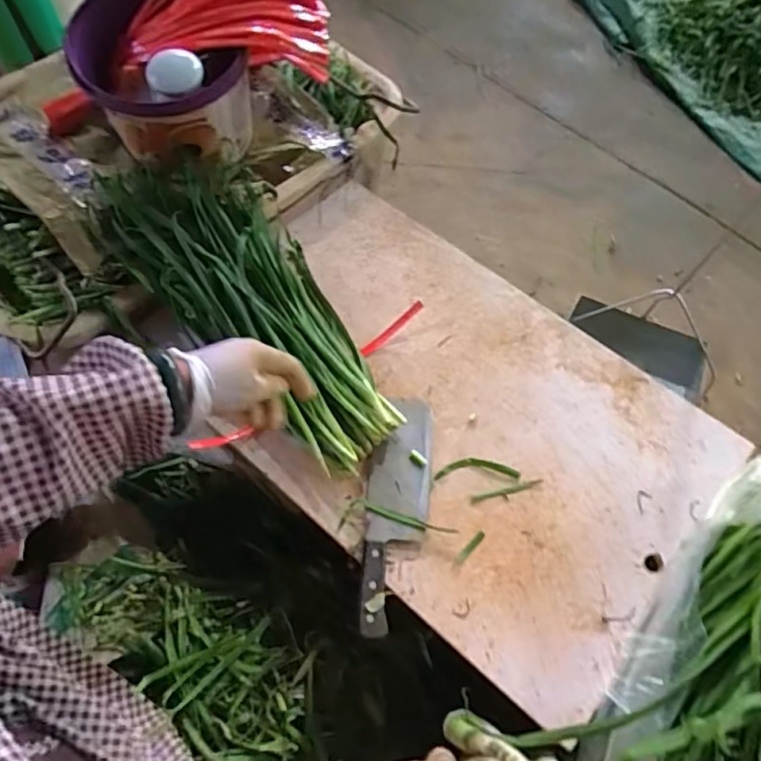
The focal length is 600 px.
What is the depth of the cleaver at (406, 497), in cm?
65.9
